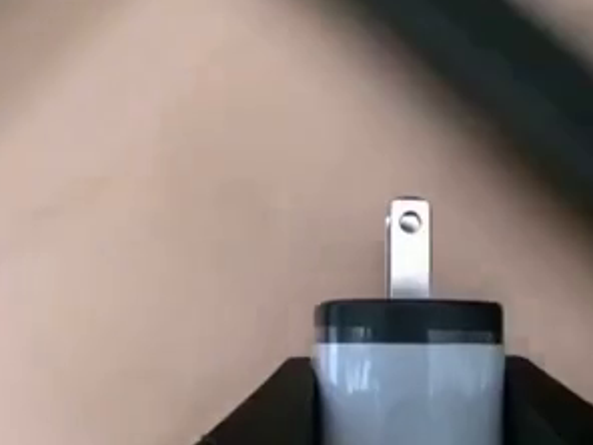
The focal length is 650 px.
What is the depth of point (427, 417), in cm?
9.0
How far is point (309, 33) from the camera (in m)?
0.130
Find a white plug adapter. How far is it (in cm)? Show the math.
Position in the image: (411, 443)
Edge pixels: (315, 368), (503, 370)
Apparent size = sqrt((503 - 315)**2 + (370 - 368)**2) = 188 px
True size ~ 2.8 cm
Depth = focal length * true size / apparent size = 650 * 2.8 / 188 = 9.7 cm
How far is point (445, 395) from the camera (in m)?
0.091
